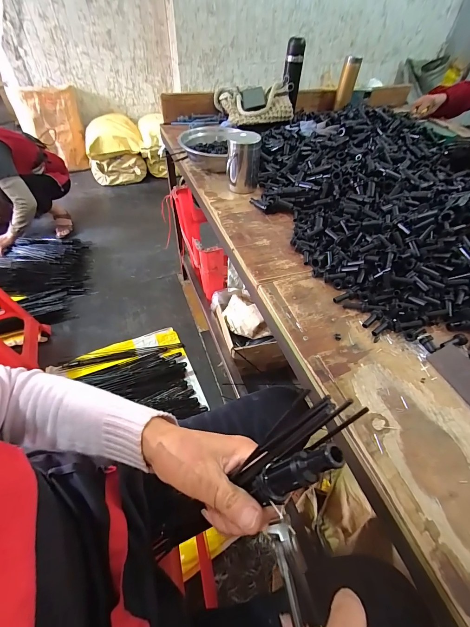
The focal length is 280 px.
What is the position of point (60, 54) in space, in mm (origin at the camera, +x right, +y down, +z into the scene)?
(-1162, -1721, 1855)

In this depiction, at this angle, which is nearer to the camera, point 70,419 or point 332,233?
point 70,419

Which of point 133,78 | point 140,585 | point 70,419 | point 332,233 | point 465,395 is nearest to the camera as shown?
point 70,419

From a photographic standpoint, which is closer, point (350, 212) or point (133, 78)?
point (350, 212)

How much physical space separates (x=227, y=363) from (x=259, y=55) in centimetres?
226.1

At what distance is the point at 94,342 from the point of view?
4.197 ft

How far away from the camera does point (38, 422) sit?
1.026 feet

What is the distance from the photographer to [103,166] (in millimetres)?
2005

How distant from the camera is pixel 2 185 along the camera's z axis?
1.36m

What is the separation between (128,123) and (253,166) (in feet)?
6.58

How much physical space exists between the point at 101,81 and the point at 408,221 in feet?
8.24

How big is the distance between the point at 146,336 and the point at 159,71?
218.0 centimetres

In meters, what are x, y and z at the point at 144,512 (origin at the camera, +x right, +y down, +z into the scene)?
(-0.115, 0.252, 0.354)

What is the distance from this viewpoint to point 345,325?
448mm

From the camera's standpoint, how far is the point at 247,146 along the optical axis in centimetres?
62.3

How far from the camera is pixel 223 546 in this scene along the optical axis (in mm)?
796

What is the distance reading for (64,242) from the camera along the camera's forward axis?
1.53 metres

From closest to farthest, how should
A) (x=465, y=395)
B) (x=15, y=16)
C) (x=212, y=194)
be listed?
(x=465, y=395) < (x=212, y=194) < (x=15, y=16)

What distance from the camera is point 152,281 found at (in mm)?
1518

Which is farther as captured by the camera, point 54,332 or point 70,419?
point 54,332

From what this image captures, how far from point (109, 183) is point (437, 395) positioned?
2.36 meters

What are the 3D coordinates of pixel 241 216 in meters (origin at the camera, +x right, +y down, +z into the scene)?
(0.016, -0.225, 0.645)

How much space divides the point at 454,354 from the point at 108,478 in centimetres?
51.1
